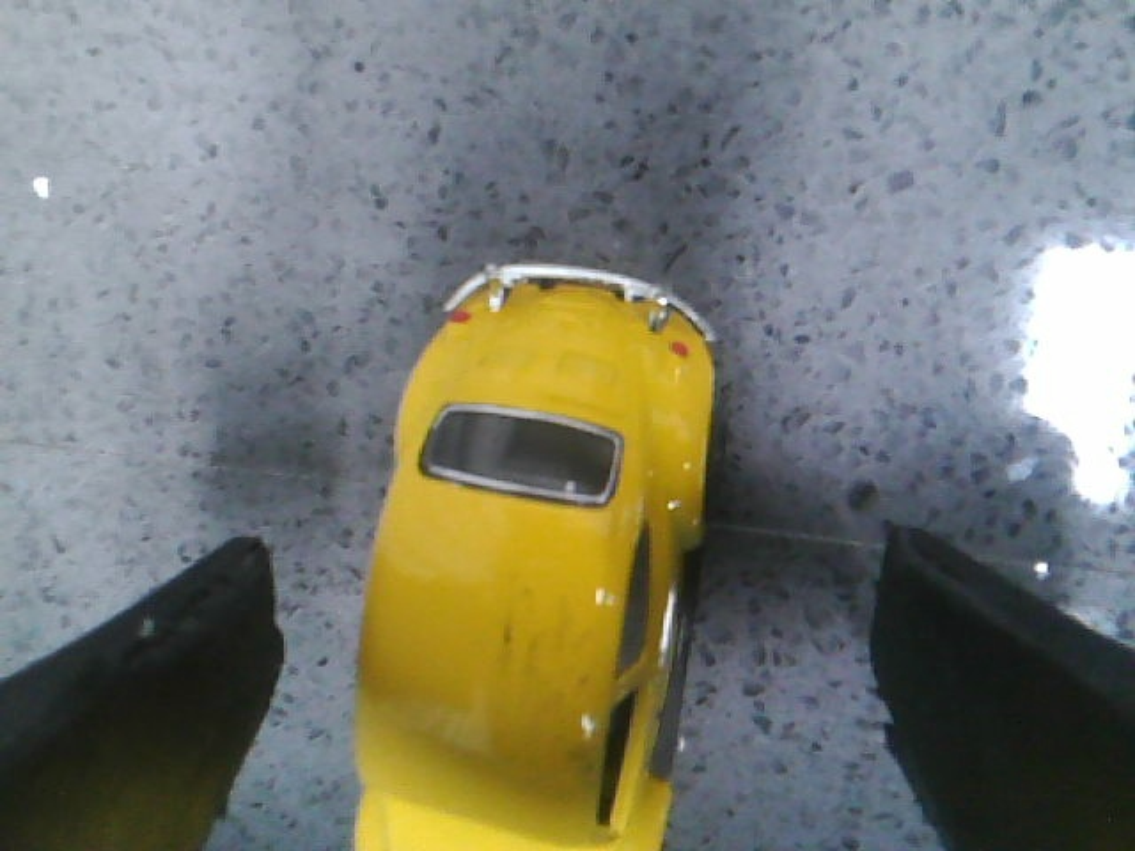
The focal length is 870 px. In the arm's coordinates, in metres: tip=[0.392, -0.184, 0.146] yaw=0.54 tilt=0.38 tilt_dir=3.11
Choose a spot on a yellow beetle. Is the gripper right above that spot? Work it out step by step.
Yellow beetle: at (532, 603)
Spot straight below the gripper: (565, 638)
Error right in the image ≈ 0.001 m
Error up in the image ≈ 0.011 m
Image right, in the arm's axes = (cos(yaw), sin(yaw)) = (cos(0.54), sin(0.54)) = (0.858, 0.514)
Image up, in the arm's axes = (-sin(yaw), cos(yaw)) = (-0.514, 0.858)
Move = error right × image right + error up × image up = 0.001 × (0.858, 0.514) + 0.011 × (-0.514, 0.858) = (-0.005, 0.010) m
New position = tip + move = (0.392, -0.184) + (-0.005, 0.010) = (0.387, -0.174) m
Length of the move = √((-0.005)² + 0.010²) = 0.011 m
Lined up (within 0.02 m)? 0.011 < 0.02, so yes
